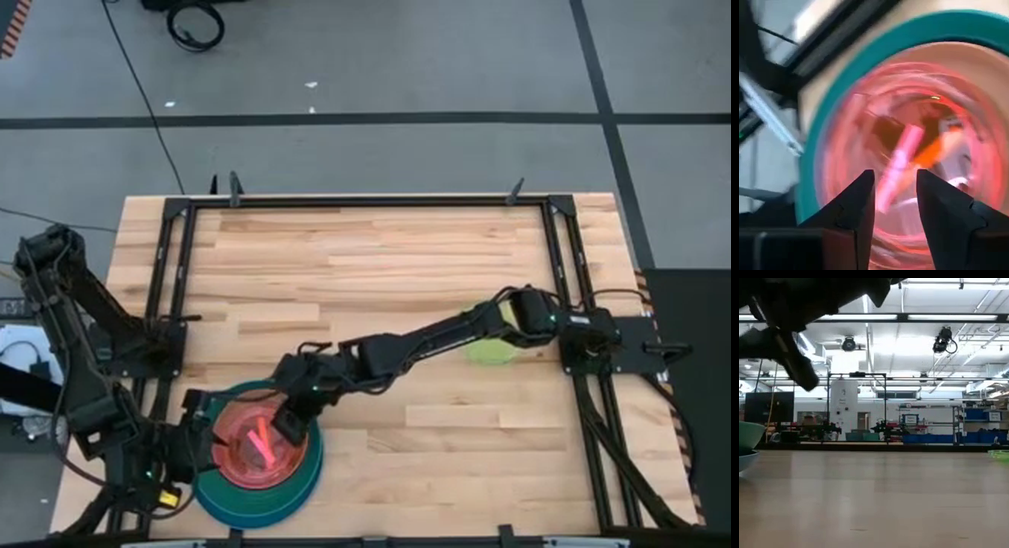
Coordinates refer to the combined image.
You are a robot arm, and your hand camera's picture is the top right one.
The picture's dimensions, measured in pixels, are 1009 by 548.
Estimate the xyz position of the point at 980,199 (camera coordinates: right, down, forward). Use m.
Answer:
(0.065, 0.040, 0.147)

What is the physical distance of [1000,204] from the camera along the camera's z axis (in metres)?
0.137

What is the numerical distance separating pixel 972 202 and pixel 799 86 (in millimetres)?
351

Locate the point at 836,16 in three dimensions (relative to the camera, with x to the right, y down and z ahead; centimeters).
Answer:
(-5.1, -16.0, 33.0)

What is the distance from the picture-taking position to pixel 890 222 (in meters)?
0.186

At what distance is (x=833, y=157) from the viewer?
8.91 inches

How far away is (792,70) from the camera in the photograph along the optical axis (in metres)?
0.374

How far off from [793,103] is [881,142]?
0.733 ft

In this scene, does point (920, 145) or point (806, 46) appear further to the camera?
point (806, 46)

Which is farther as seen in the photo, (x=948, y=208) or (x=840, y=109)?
(x=840, y=109)

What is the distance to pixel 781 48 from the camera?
40.0 centimetres

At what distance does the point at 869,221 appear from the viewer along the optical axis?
0.255ft

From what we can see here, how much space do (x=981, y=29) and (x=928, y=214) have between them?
0.446 ft

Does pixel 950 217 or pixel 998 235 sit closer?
pixel 998 235

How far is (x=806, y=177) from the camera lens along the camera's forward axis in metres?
0.252

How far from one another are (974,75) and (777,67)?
0.957 feet

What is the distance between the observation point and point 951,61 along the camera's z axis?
0.172 metres
